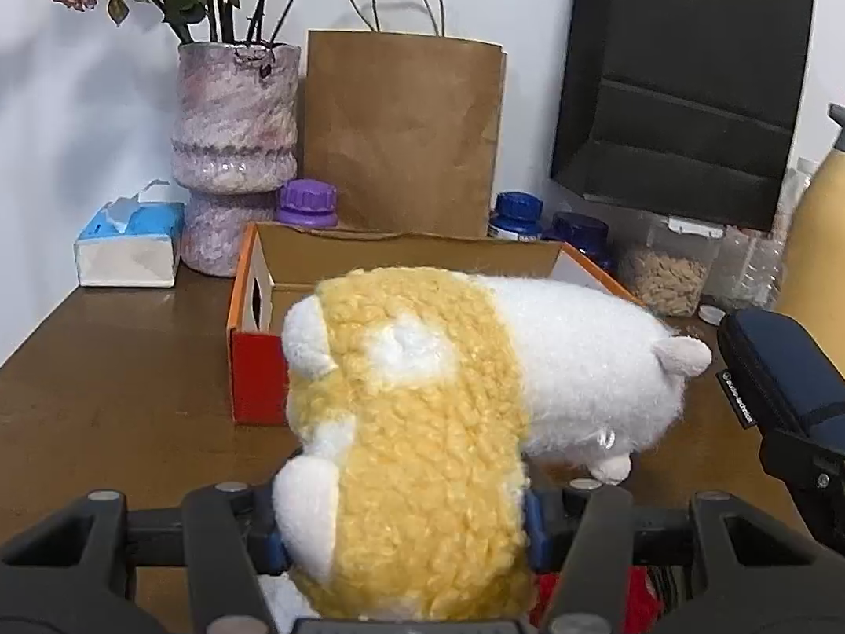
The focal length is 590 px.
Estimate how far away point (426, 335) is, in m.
0.129
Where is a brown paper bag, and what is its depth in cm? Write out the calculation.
Pixel: (404, 111)
Edge pixels: (305, 111), (498, 125)
Span in the image = √((498 − 305)² + (125 − 111)²) = 194 px
True span ≈ 20.3 cm
Depth = focal length × true span / span in the image = 590 × 20.3 / 194 = 61.7 cm
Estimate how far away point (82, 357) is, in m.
0.414
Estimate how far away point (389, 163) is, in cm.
58.3
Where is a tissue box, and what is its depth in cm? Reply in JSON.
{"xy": [129, 247], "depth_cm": 51.7}
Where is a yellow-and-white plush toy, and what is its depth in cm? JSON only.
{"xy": [425, 381], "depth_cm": 12.2}
